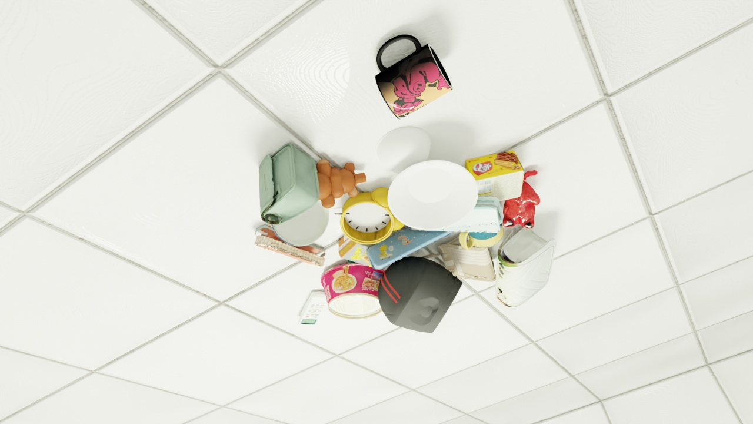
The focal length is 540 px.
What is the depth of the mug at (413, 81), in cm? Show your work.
Endpoints: (389, 39), (425, 105)
Actual size ≈ 12.0 cm
Size in the image = √((425 − 389)² + (105 − 39)²) = 75 px
Distance = focal length × actual size / size in the image = 540 × 12.0 / 75 = 86.4 cm
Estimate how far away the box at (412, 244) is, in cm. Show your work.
Endpoints: (374, 268), (446, 231)
Actual size ≈ 18.0 cm
Size in the image = √((446 − 374)² + (268 − 231)²) = 81 px
Distance = focal length × actual size / size in the image = 540 × 18.0 / 81 = 120.0 cm
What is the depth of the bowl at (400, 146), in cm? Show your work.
Endpoints: (376, 149), (430, 149)
Actual size ≈ 10.2 cm
Size in the image = 430 − 376 = 54 px
Distance = focal length × actual size / size in the image = 540 × 10.2 / 54 = 102.0 cm
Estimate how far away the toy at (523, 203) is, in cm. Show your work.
Endpoints: (530, 170), (527, 228)
Actual size ≈ 12.9 cm
Size in the image = √((530 − 527)² + (228 − 170)²) = 58 px
Distance = focal length × actual size / size in the image = 540 × 12.9 / 58 = 120.1 cm
